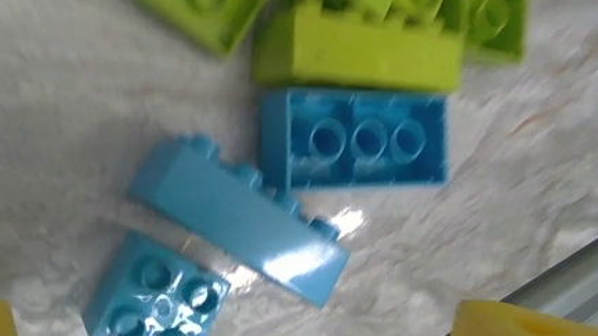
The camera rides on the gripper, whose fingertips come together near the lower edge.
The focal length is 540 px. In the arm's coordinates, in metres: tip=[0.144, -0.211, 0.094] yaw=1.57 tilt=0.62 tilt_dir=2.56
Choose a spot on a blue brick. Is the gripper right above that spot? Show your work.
Blue brick: at (155, 304)
Where the gripper would land: (147, 262)
Error right in the picture ≈ 0.002 m
Error up in the picture ≈ -0.012 m
Picture right, in the arm's axes = (cos(yaw), sin(yaw)) = (cos(1.57), sin(1.57)) = (0.001, 1.000)
Picture up, in the arm's axes = (-sin(yaw), cos(yaw)) = (-1.000, 0.001)
Move = error right · picture right + error up · picture up = 0.002 · (0.001, 1.000) + (-0.012) · (-1.000, 0.001) = (0.012, 0.002) m
Goal = tip + move = (0.144, -0.211) + (0.012, 0.002) = (0.156, -0.209) m
Length of the move = √(0.012² + 0.002²) = 0.012 m
Lined up (within 0.02 m)? 0.012 < 0.02, so yes
